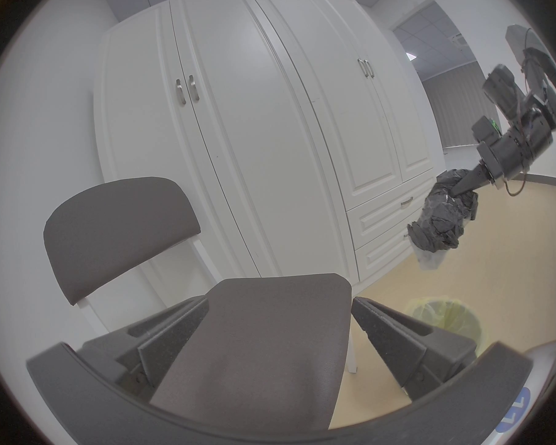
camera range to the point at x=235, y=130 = 18 in.
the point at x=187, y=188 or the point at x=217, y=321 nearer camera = The point at x=217, y=321.
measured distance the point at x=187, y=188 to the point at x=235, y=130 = 10 in.
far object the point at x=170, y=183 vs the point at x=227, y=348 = The point at x=170, y=183.
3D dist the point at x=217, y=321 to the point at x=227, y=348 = 3 in.
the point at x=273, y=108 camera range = 18 in.
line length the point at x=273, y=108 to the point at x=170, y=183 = 16 in.
